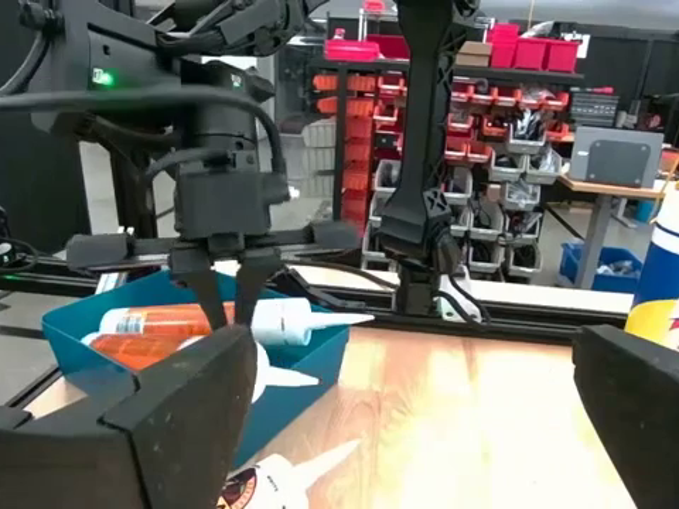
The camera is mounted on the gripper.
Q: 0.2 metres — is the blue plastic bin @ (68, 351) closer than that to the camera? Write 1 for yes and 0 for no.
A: 0
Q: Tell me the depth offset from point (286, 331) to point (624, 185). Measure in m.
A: 1.46 metres
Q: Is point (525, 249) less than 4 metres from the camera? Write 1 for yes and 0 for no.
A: 1
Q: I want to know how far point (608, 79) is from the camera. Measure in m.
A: 3.84 metres
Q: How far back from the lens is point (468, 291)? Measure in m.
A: 0.60 metres
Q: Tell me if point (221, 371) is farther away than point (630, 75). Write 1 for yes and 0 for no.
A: 0
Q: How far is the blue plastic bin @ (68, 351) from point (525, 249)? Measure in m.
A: 2.07 metres
